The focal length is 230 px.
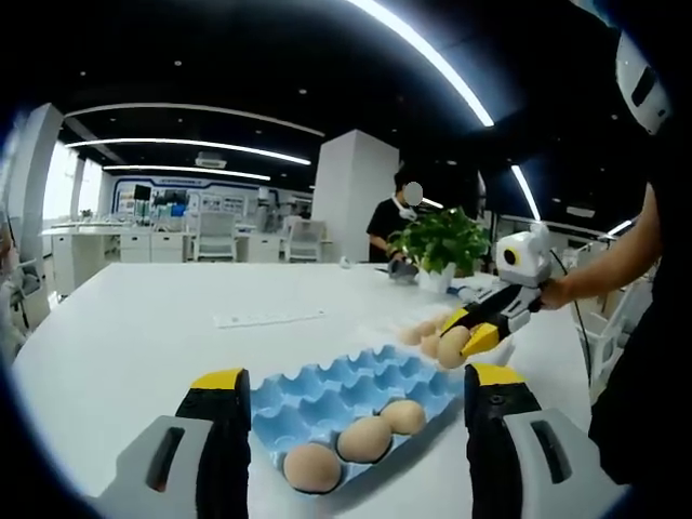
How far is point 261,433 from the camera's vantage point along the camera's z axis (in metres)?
0.145

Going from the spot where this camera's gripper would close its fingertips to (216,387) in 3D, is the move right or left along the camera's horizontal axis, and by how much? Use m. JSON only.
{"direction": "left", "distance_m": 0.057}

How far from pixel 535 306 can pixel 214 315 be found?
54.3 cm

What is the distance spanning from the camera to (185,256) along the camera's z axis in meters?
1.993

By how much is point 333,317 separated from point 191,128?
4871mm

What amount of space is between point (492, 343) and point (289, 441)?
0.233 m

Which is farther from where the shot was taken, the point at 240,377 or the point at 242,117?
the point at 242,117

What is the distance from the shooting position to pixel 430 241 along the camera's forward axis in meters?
0.775

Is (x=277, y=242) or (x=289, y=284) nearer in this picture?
(x=289, y=284)

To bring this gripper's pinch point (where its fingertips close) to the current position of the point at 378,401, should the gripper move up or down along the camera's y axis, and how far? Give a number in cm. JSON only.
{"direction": "down", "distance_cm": 9.3}

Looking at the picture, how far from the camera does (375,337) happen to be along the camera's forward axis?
0.369 m

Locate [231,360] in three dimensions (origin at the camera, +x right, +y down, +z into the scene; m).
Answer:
(-0.172, 0.139, 0.273)

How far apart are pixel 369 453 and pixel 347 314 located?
0.404 meters

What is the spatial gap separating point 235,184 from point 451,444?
7649mm

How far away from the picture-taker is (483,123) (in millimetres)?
1987

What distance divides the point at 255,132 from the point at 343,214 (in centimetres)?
264.3

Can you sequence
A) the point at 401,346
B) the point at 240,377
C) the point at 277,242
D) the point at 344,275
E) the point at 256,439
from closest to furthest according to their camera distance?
the point at 240,377 < the point at 256,439 < the point at 401,346 < the point at 344,275 < the point at 277,242

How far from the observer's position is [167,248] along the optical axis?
5.798 ft

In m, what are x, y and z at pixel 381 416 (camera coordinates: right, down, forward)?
(0.025, 0.139, 0.173)

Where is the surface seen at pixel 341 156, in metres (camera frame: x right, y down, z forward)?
(-0.195, -1.724, 3.447)

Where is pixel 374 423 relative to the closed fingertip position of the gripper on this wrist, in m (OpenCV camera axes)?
(0.020, 0.077, 0.025)

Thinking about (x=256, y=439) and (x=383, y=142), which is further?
(x=383, y=142)

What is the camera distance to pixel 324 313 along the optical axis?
519mm

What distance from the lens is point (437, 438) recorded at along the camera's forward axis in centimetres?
17.7

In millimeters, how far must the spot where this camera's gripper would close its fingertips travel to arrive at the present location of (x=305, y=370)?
149

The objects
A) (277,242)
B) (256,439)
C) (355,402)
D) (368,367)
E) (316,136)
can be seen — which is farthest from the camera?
(316,136)

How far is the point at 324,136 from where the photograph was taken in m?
3.771
